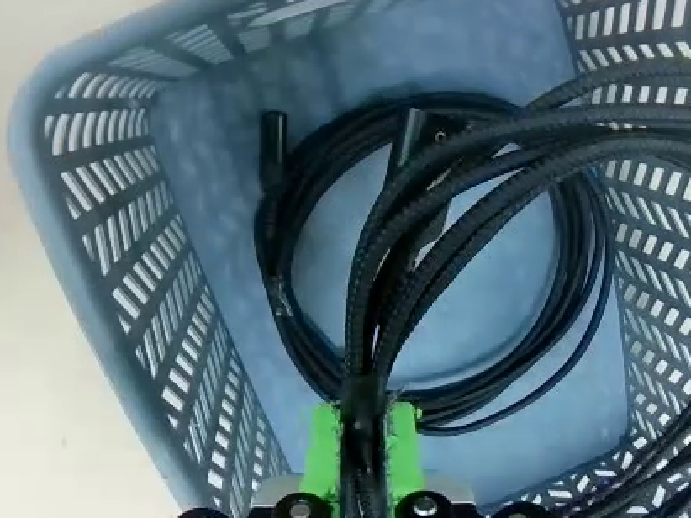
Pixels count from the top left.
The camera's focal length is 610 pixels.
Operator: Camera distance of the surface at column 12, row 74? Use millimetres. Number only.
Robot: 247
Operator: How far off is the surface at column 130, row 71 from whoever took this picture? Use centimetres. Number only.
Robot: 18.0
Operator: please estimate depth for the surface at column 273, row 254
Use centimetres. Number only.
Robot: 27.1
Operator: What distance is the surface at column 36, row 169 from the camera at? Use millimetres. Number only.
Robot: 142
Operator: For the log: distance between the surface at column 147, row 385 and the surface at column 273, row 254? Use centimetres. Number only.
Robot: 11.2
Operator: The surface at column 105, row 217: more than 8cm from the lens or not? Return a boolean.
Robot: True
